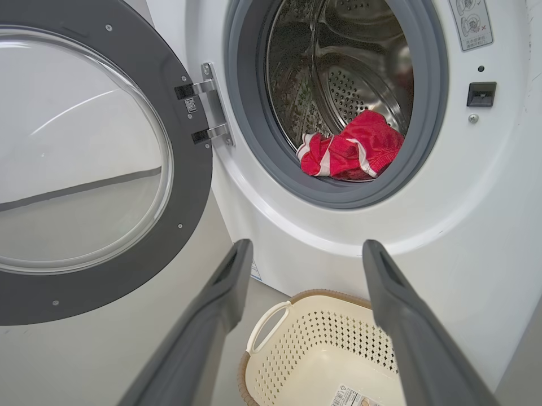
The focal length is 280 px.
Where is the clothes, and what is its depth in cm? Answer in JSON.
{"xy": [353, 149], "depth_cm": 45.5}
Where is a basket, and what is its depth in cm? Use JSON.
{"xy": [321, 339], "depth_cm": 54.0}
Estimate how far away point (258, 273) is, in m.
0.686
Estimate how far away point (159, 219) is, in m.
0.480
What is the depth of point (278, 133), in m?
0.529
